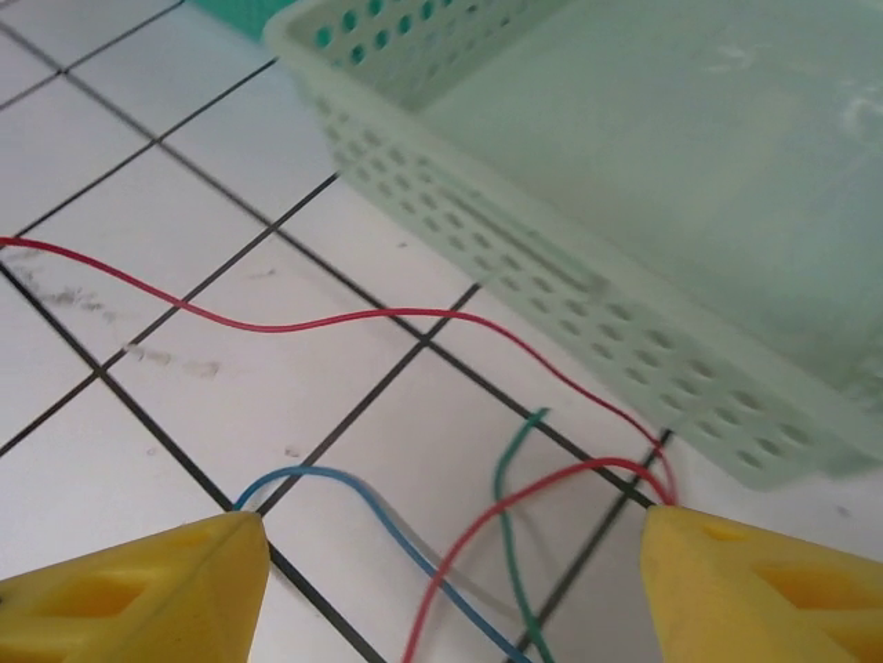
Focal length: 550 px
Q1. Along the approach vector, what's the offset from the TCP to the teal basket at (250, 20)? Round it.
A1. Roughly 28 cm.

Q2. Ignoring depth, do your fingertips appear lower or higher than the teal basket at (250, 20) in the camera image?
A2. Lower.

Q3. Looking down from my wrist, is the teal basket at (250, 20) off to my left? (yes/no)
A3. yes

